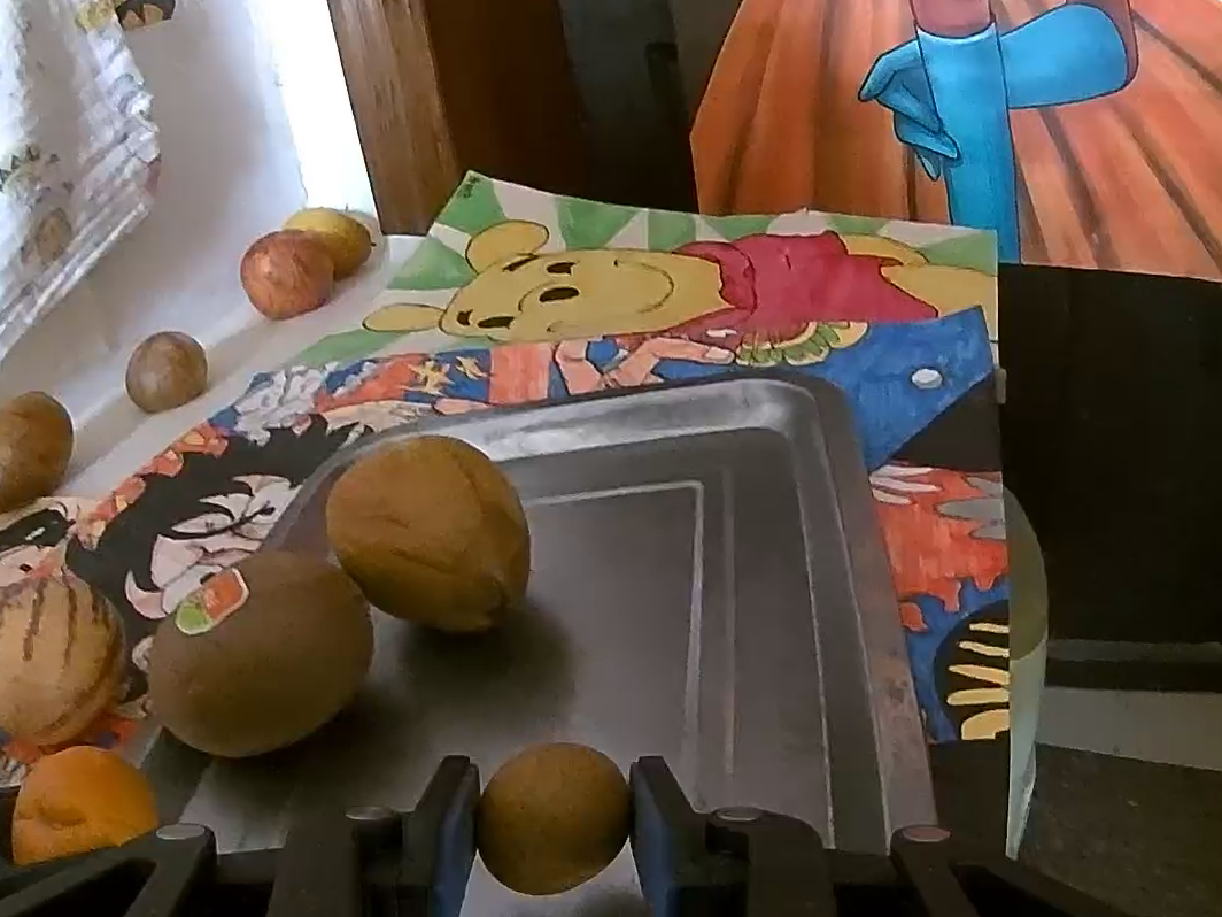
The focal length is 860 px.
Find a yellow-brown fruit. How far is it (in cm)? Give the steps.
Location: (431, 530)
Edges: (365, 593), (504, 476)
Size in pixels = √((504 - 365)² + (593 - 476)²) = 182 px
True size ≈ 4.8 cm
Depth = focal length × true size / size in pixels = 860 × 4.8 / 182 = 22.7 cm
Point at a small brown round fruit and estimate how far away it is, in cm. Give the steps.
Location: (553, 821)
Edges: (553, 744), (553, 893)
Size in pixels = 893 - 744 = 149 px
True size ≈ 2.3 cm
Depth = focal length × true size / size in pixels = 860 × 2.3 / 149 = 13.3 cm
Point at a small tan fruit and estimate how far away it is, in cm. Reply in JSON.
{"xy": [16, 462], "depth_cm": 36.9}
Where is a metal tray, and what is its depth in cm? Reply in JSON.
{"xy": [712, 617], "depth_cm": 22.7}
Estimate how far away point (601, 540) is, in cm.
26.5
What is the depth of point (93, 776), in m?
0.154
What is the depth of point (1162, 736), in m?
0.839
